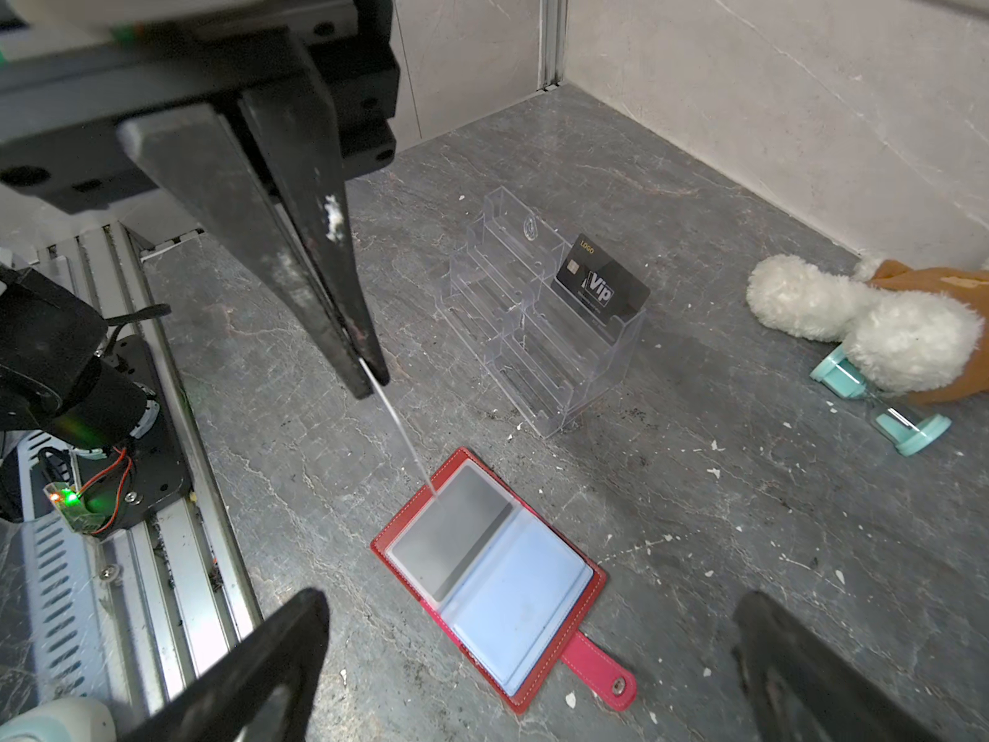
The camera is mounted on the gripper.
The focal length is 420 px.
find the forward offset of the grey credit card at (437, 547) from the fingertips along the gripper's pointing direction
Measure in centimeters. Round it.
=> 17 cm
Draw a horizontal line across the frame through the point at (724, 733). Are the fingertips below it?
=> No
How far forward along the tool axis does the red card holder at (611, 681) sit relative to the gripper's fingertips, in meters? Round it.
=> 0.10 m
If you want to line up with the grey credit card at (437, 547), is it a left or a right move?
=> Left
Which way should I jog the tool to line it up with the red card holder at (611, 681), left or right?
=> Right
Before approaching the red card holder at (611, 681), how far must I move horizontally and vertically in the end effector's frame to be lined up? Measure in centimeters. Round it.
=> 5 cm right, 21 cm down
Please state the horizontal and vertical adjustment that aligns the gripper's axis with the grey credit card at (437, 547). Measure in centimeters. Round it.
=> 7 cm left, 18 cm down
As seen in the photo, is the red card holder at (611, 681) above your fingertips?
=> No
